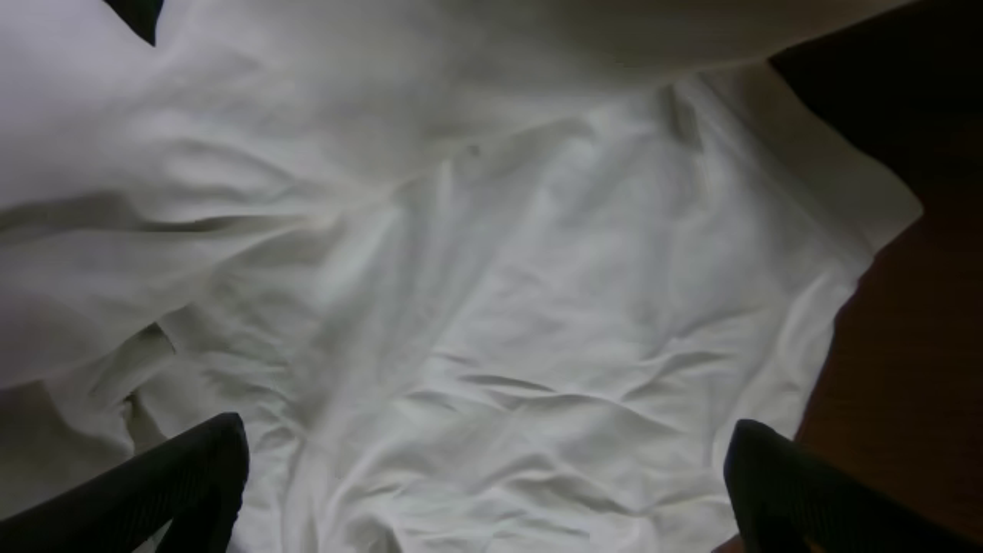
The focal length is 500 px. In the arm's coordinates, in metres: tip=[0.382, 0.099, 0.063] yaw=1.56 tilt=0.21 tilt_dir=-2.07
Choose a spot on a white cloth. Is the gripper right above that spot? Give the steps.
White cloth: pixel (489, 278)
Going straight down, the gripper lands at: (530, 307)
Gap right in the image ≈ -0.014 m
Gap up in the image ≈ 0.009 m
Image right, in the arm's axes = (cos(yaw), sin(yaw)) = (cos(1.56), sin(1.56)) = (0.011, 1.000)
Image up, in the arm's axes = (-sin(yaw), cos(yaw)) = (-1.000, 0.011)
Move = gap right × image right + gap up × image up = -0.014 × (0.011, 1.000) + 0.009 × (-1.000, 0.011) = (-0.009, -0.014) m
Goal = tip + move = (0.382, 0.099) + (-0.009, -0.014) = (0.373, 0.085) m
Distance to move = √((-0.009)² + (-0.014)²) = 0.017 m
Lined up (within 0.02 m)? 0.017 < 0.02, so yes
